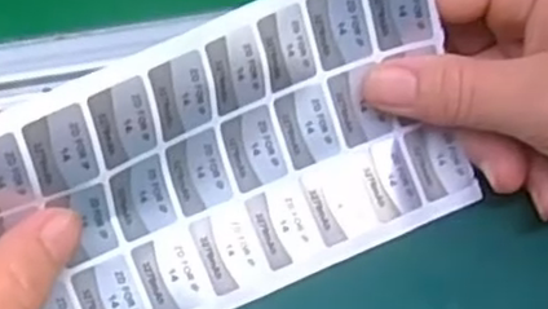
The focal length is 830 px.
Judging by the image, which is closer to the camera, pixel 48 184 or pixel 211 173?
pixel 48 184

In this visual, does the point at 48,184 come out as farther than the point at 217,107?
No

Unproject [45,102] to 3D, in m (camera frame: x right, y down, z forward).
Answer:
(-0.062, -0.014, 0.222)

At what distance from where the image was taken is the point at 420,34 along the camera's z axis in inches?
10.82

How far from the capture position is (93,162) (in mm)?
236

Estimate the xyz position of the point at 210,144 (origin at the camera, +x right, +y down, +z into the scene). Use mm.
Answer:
(-20, -3, 261)

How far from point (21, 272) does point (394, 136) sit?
5.22 inches

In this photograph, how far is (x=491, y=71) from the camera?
25.7 cm

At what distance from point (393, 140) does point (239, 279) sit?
71 mm

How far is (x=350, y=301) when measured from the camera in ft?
0.884

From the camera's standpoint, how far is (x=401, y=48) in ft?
0.909

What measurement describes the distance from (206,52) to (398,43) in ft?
0.221

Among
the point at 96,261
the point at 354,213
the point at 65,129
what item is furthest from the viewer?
the point at 354,213

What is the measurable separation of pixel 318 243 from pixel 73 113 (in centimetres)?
9.3

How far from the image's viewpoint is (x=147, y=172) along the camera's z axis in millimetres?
253

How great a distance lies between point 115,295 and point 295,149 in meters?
0.074

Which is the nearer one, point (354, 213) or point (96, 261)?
point (96, 261)

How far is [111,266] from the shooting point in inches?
9.94

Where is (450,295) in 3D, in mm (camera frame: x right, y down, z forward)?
(58, 46, 276)

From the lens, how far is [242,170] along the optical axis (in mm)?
267

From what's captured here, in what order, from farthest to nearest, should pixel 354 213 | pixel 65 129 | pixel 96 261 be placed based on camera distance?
pixel 354 213, pixel 96 261, pixel 65 129

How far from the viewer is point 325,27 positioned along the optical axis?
0.887 ft
